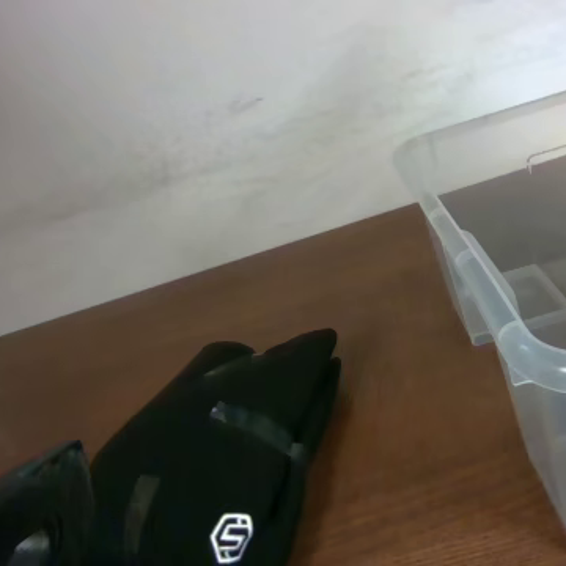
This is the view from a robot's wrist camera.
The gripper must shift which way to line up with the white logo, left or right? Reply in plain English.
I'd say left.

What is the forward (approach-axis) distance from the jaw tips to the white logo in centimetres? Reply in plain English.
It's 10.0 centimetres.

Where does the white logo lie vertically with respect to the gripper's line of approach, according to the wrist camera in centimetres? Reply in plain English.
Around 14.4 centimetres down, I think.

